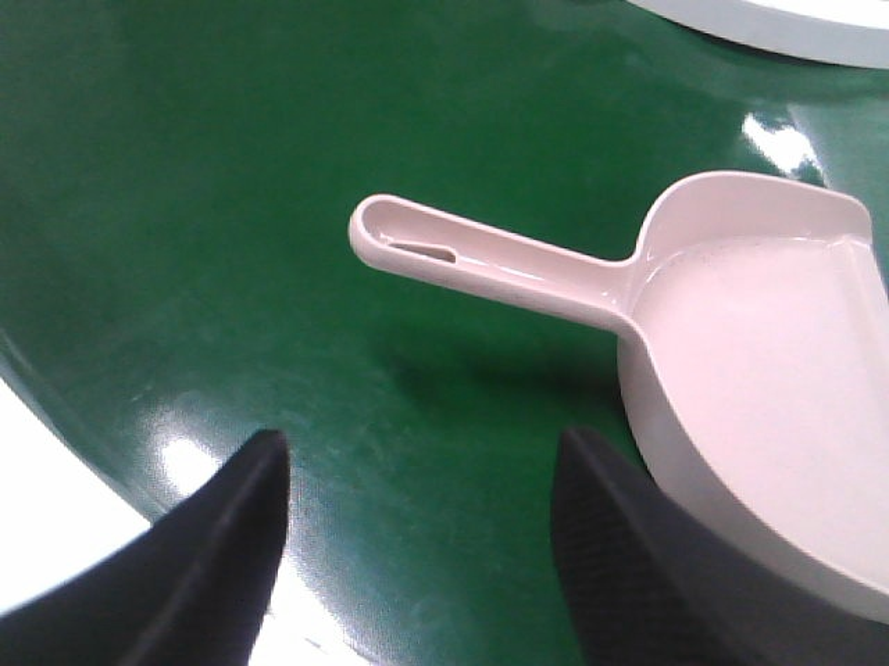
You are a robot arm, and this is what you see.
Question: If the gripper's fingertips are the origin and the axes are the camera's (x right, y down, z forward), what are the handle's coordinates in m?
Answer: (-0.007, -0.055, 0.154)

